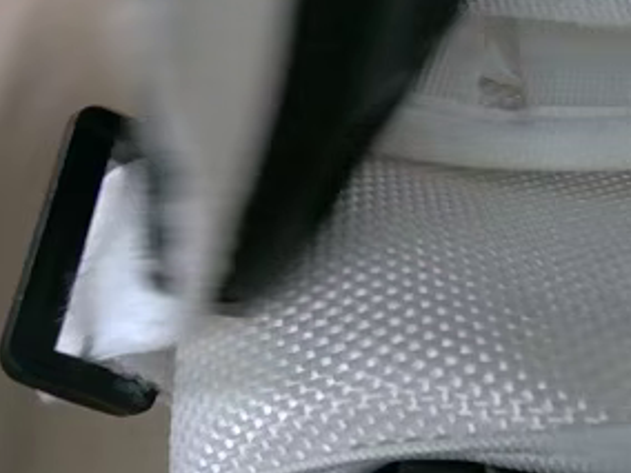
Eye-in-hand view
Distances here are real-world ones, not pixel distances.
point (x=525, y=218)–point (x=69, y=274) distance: 4.3 centimetres
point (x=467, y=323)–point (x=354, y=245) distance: 1.3 centimetres
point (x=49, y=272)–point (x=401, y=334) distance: 3.4 centimetres
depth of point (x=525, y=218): 8.3 centimetres
